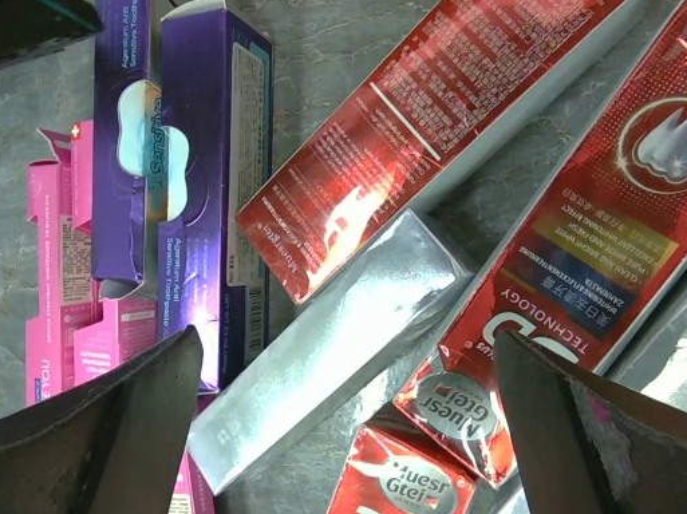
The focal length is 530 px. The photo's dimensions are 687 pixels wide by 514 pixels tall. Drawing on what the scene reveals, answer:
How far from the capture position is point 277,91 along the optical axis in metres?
0.295

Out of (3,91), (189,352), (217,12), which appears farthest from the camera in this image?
(3,91)

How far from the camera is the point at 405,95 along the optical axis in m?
0.222

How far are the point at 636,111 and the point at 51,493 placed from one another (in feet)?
0.683

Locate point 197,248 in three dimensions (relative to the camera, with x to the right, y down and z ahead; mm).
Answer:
(-71, -4, 257)

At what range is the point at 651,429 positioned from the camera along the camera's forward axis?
0.250ft

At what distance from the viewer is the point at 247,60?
268 mm

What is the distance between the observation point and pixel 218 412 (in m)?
0.256

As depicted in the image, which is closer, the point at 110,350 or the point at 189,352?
the point at 189,352

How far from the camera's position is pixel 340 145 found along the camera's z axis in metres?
0.235

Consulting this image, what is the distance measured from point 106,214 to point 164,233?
1.55 inches

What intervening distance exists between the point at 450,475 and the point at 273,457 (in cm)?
10.1

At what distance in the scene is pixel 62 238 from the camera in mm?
314

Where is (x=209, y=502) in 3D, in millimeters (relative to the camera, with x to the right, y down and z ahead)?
(-76, 139, 292)

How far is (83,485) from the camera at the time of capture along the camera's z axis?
0.084m

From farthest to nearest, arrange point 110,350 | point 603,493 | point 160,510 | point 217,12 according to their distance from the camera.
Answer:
point 110,350, point 217,12, point 160,510, point 603,493

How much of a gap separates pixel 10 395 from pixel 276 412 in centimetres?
26.3

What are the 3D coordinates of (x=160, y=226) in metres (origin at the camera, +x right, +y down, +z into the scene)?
(-0.093, -0.015, 0.266)

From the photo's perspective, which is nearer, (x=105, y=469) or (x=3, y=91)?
(x=105, y=469)

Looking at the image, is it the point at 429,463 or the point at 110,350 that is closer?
the point at 429,463

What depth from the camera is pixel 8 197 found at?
38.7cm

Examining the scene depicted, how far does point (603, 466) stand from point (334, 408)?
19.3cm

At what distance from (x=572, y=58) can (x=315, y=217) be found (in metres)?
0.124
